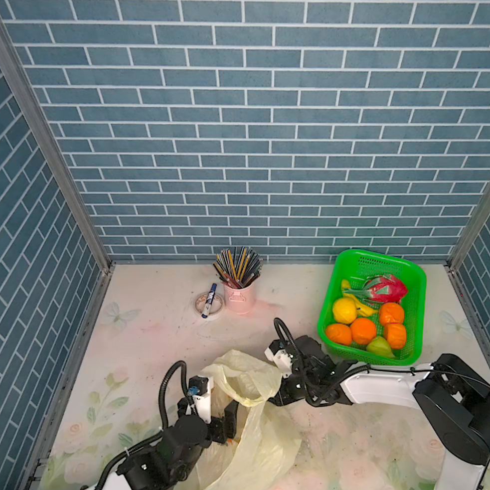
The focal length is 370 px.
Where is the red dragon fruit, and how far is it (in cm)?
(382, 288), 106.8 cm
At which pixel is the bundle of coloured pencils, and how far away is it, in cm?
(239, 268), 105.6 cm
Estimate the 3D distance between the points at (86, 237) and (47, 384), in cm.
46.1
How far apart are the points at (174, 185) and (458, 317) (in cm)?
92.7
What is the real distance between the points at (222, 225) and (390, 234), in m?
0.542
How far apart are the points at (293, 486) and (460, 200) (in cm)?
91.9
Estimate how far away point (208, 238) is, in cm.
118.7
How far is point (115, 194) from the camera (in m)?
1.063
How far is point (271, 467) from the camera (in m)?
0.718
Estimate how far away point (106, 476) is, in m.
0.575
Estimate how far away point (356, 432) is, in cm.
88.0
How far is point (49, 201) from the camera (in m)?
0.965
